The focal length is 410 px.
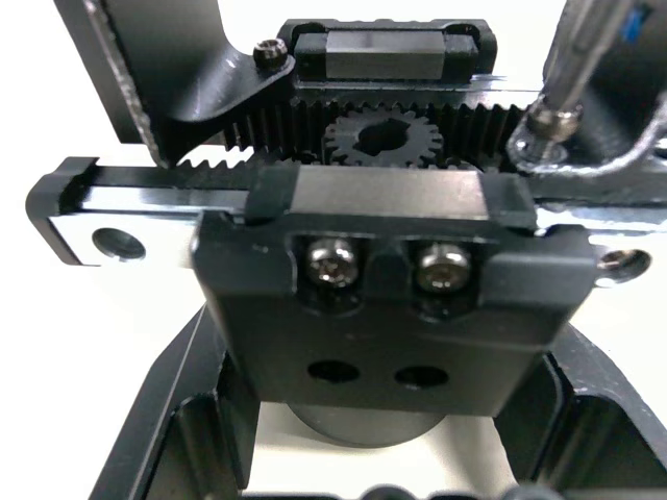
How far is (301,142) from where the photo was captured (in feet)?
0.219

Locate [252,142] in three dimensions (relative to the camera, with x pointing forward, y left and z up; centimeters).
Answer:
(6.6, 1.3, 1.7)

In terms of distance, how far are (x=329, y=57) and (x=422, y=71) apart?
0.048 ft

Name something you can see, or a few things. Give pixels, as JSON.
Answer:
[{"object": "black block", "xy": [365, 302]}]

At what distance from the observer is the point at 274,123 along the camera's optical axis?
64 mm

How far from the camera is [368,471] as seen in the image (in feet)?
0.275

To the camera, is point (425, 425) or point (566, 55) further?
point (425, 425)

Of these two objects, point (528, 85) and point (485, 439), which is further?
point (485, 439)

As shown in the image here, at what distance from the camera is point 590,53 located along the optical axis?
0.037 m

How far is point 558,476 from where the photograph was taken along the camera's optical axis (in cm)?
6.2

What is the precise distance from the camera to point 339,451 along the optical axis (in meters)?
0.086

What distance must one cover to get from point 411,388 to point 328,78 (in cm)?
4.8

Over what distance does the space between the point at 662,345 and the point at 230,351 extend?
0.332 ft

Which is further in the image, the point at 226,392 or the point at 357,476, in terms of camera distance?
the point at 357,476

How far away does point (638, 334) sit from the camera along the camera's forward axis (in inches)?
3.81

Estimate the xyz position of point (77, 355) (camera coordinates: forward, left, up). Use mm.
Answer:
(99, 62, -26)

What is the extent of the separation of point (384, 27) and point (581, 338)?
6.1cm

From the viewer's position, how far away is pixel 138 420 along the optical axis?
0.055 m
